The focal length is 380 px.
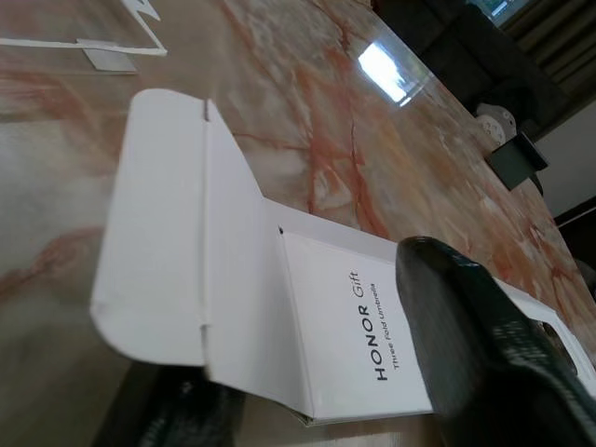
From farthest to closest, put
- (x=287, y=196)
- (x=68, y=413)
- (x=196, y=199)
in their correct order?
(x=287, y=196) → (x=68, y=413) → (x=196, y=199)

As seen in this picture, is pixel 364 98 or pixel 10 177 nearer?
pixel 10 177

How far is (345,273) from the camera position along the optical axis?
0.154 m

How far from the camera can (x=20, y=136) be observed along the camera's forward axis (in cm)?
12.9

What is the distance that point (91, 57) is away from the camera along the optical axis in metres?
0.172

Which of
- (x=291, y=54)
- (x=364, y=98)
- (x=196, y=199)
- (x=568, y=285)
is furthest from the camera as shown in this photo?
(x=568, y=285)

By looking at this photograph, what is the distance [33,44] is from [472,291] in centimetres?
18.6

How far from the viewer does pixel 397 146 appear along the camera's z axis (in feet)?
1.246

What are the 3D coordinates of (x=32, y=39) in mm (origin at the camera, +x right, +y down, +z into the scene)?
(-112, -75, 156)

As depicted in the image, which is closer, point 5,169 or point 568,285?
point 5,169

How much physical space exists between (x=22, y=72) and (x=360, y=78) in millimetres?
357

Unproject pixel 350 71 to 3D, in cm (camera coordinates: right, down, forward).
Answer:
(5.6, -17.1, 42.8)

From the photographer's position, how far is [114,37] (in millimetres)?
190

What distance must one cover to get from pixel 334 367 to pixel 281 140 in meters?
0.160

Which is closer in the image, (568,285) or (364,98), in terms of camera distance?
(364,98)

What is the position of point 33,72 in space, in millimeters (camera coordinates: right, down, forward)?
(-105, -59, 147)

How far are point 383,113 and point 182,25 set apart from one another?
0.238 m

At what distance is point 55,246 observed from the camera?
0.116 m

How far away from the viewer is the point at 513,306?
6.7 cm

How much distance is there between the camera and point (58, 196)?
125 millimetres

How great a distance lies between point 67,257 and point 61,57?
9.8cm

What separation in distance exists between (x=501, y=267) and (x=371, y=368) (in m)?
0.305

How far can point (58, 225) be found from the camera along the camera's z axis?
0.120 m
